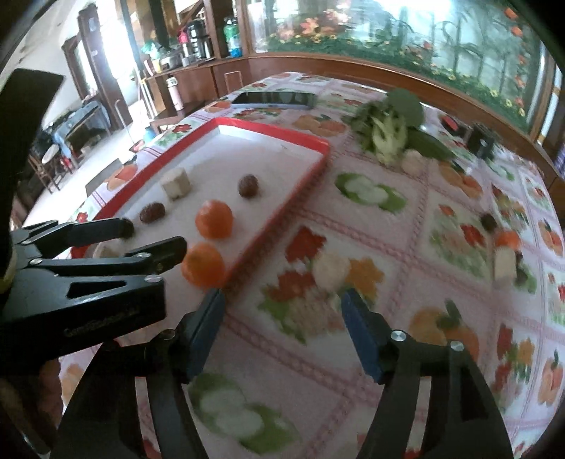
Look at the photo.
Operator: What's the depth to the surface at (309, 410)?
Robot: About 11.3 cm.
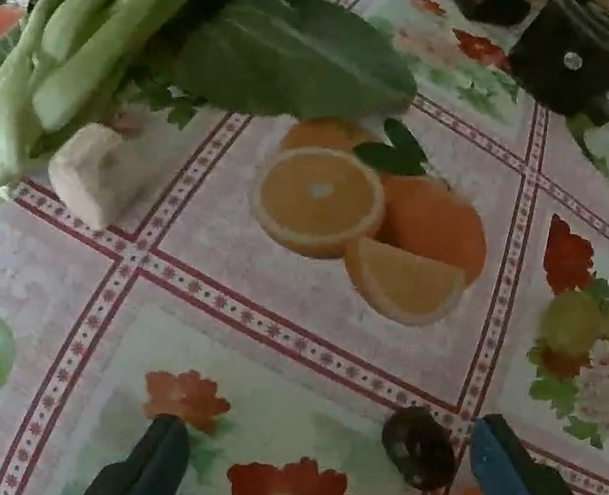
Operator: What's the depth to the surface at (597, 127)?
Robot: About 21.7 cm.
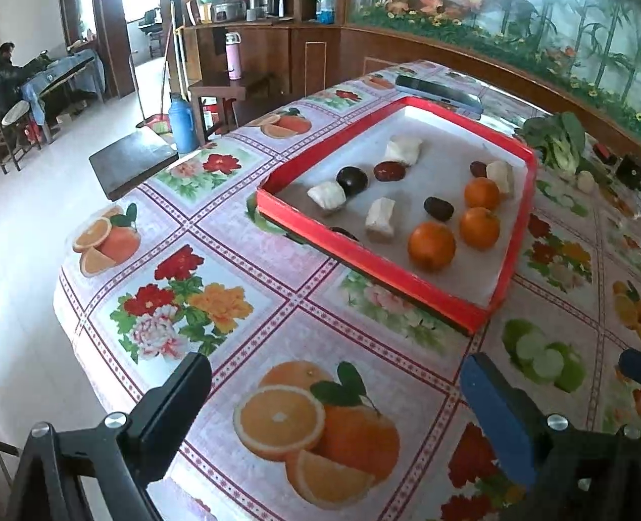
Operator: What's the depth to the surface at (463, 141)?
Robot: About 36.1 cm.
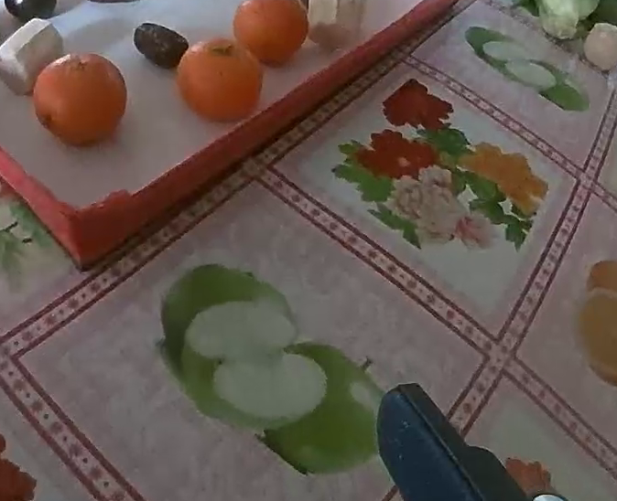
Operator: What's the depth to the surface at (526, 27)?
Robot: About 33.8 cm.
